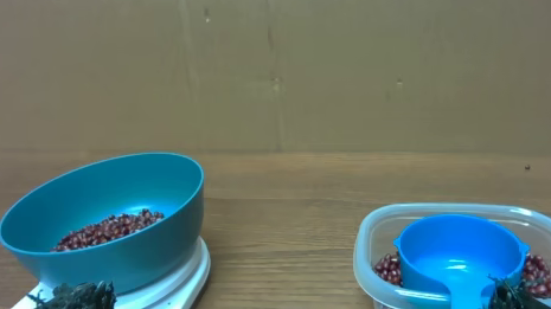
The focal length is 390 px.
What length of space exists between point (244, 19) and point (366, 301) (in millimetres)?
441

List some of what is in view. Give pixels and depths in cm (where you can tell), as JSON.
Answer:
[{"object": "white scale", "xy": [158, 306], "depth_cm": 32.5}, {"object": "blue scoop", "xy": [462, 274]}, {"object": "brown cardboard wall", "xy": [306, 47], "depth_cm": 58.1}, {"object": "blue bowl", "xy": [104, 233]}]

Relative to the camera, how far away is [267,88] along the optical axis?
0.621 m

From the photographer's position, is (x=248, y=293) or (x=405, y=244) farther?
(x=248, y=293)

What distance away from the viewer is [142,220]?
40.5 centimetres

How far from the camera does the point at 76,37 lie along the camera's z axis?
676mm

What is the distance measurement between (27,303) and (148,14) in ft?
1.472

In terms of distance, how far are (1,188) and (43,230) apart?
352mm

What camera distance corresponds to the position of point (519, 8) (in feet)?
1.590

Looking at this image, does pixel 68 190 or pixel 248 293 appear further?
pixel 68 190

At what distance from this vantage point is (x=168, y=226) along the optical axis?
0.302 meters

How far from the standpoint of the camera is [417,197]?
47.7 centimetres

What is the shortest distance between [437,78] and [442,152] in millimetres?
117

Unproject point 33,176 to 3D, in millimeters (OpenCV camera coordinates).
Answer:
(-408, 39, 676)

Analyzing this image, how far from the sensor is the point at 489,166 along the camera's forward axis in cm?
53.1

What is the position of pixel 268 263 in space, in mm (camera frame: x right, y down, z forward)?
(-6, 112, 395)

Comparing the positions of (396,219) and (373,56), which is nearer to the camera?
(396,219)

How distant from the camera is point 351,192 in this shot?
509 mm
